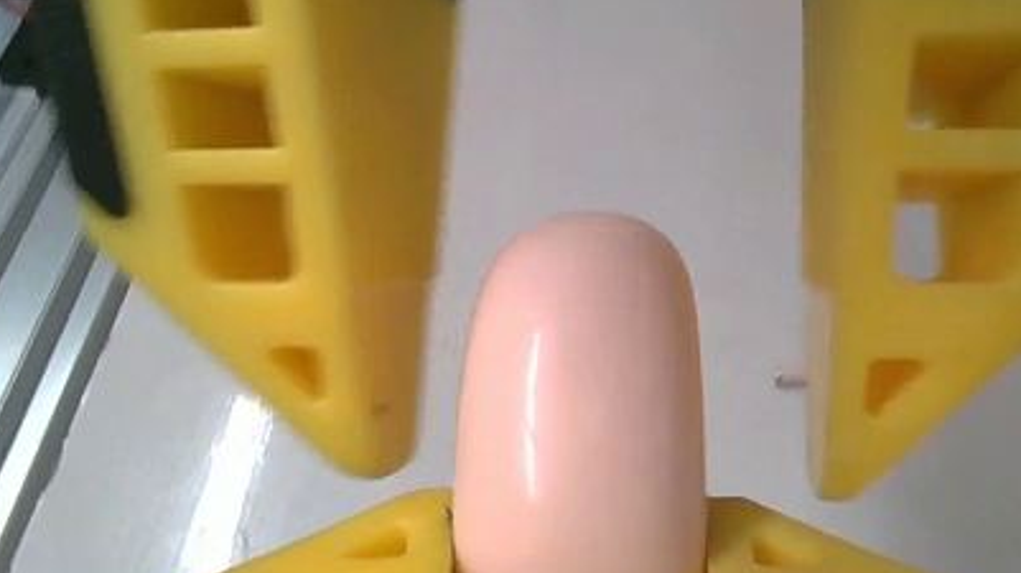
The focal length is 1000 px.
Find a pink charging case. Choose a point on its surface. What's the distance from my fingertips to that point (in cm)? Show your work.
Where the fingertips would meet: at (587, 549), depth: about 9.4 cm
Pink charging case: at (579, 472), depth: about 7.3 cm
Ahead = object depth - fingertip depth = 7.3 - 9.4 = -2.1 cm
Right of the fingertips: about -0.1 cm
Down from the fingertips: about -1.3 cm
Total distance = sqrt(ahead^2 + right^2 + down^2) = sqrt((-2.1)^2 + (-0.1)^2 + (-1.3)^2) = 2.5 cm
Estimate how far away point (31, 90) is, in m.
0.396
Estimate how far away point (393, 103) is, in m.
0.104
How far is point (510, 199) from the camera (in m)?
0.361
